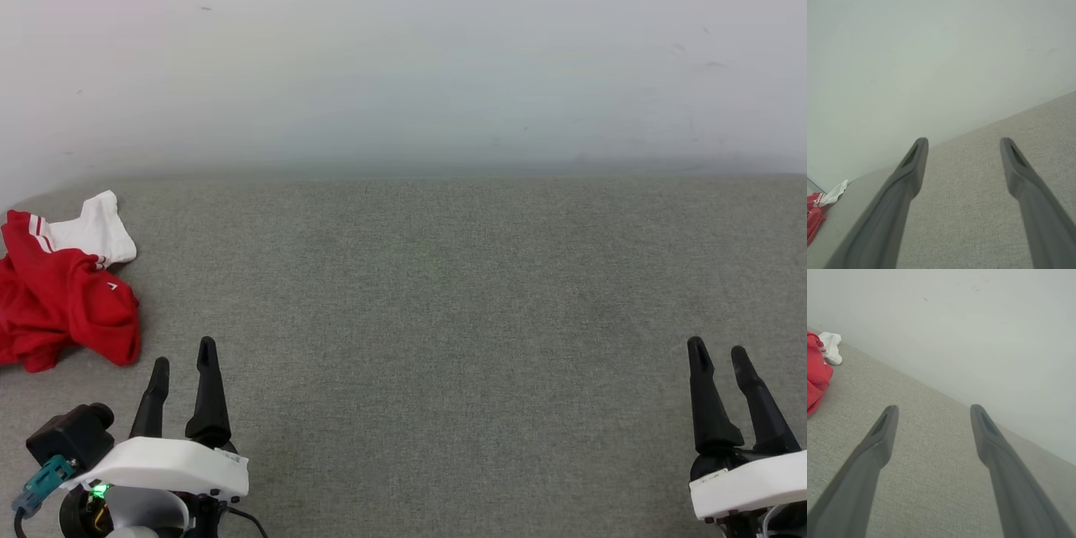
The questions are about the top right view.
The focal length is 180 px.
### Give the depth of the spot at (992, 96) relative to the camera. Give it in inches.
22.8 in

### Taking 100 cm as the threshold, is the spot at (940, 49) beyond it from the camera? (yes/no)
no

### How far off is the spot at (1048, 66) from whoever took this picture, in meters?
0.494 m

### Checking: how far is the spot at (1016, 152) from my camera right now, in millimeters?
88 mm

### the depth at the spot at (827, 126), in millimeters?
807 mm

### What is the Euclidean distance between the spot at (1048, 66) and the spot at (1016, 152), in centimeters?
53.4 cm

